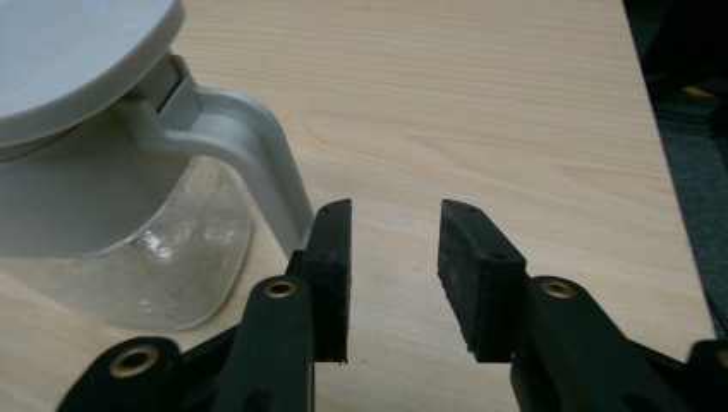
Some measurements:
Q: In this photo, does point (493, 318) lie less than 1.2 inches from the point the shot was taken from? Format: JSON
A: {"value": false}
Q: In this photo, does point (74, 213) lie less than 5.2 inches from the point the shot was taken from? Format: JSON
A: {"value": true}
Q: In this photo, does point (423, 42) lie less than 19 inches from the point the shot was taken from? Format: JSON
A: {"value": true}
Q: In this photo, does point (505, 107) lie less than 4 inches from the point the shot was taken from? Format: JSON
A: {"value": false}
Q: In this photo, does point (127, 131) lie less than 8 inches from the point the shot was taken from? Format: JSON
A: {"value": true}
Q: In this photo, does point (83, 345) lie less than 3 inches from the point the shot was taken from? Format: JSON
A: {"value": false}
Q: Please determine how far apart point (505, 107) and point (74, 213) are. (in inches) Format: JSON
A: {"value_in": 9.2}
